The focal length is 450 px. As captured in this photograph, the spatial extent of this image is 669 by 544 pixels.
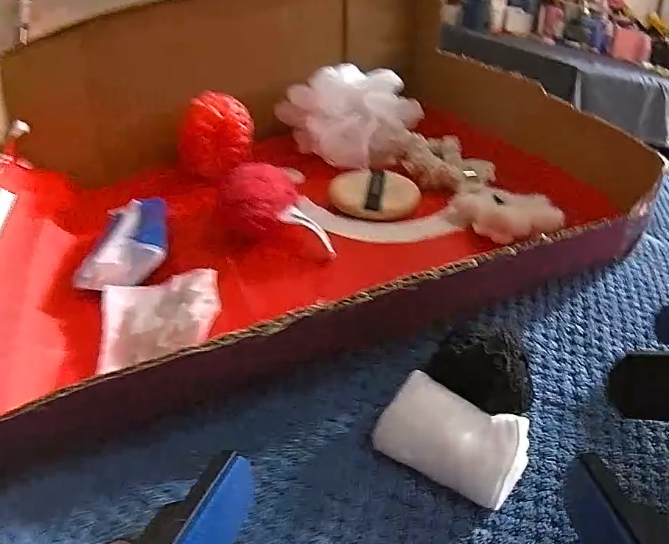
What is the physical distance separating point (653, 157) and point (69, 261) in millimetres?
330

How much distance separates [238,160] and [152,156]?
9.2 cm

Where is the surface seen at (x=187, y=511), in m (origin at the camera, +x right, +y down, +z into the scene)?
(-0.032, 0.047, 0.081)

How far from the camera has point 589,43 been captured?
1.195 m

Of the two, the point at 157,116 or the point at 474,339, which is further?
the point at 157,116

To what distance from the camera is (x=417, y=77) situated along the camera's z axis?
38.5 centimetres

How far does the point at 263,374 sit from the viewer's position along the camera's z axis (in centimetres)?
15.6

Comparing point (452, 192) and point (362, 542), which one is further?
point (452, 192)

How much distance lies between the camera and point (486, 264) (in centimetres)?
16.3

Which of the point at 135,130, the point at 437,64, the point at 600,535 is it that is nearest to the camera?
the point at 600,535

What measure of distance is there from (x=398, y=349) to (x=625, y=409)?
3.71 inches

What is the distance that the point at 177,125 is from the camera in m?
0.335

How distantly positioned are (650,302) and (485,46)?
1.019m

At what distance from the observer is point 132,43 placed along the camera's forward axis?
0.932 feet

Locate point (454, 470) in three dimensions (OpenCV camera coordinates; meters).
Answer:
(0.036, 0.060, 0.125)

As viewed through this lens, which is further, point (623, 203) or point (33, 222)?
point (33, 222)

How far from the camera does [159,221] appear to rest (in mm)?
235

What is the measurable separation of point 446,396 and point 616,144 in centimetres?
18.4

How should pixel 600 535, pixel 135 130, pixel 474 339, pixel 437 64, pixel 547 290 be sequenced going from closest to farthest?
pixel 600 535, pixel 474 339, pixel 547 290, pixel 135 130, pixel 437 64

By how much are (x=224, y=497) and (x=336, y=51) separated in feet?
1.155

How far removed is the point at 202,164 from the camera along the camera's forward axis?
0.966 ft

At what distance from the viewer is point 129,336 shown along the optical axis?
17.8 cm

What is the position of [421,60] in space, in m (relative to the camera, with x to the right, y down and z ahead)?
(0.070, -0.192, 0.373)
